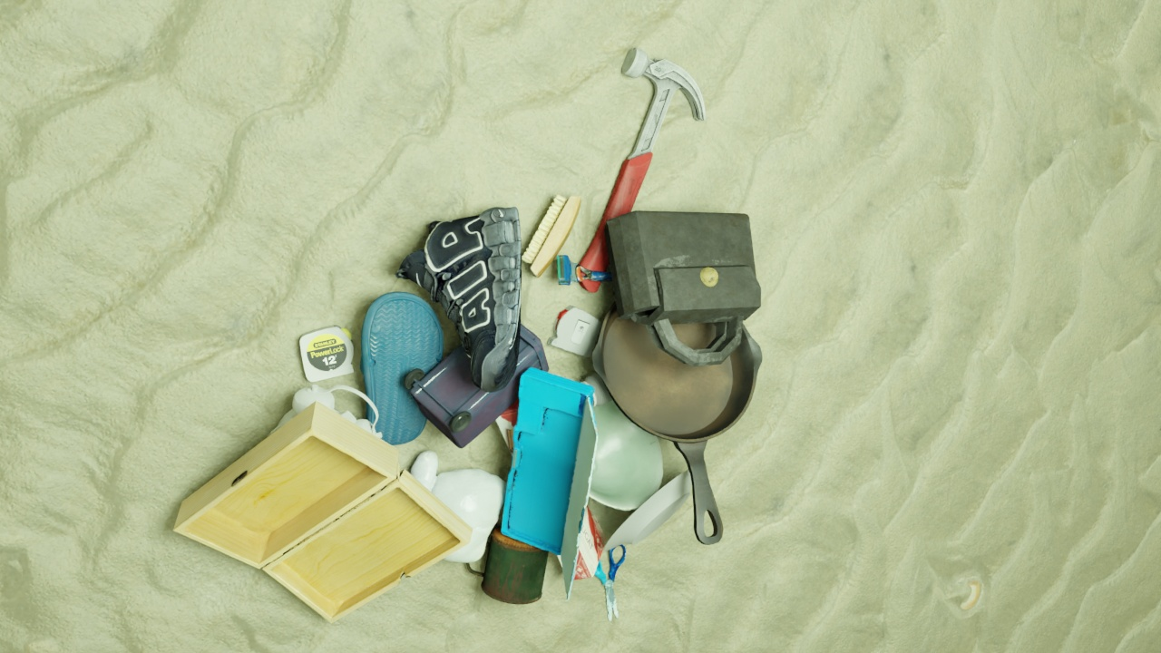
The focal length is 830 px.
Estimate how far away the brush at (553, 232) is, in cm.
107.9
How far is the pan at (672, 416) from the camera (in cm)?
110.4
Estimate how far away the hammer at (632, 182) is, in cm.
110.6
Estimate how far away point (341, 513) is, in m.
0.959
